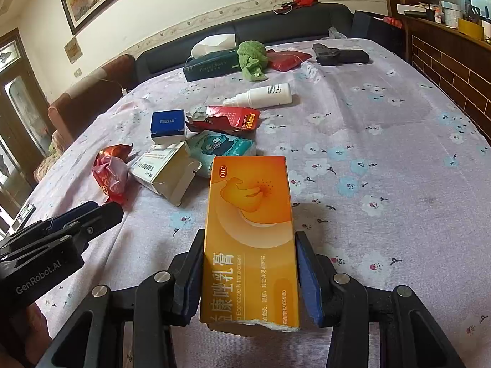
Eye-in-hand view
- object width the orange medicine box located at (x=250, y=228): 4 centimeters
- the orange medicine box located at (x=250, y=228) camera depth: 11 centimeters
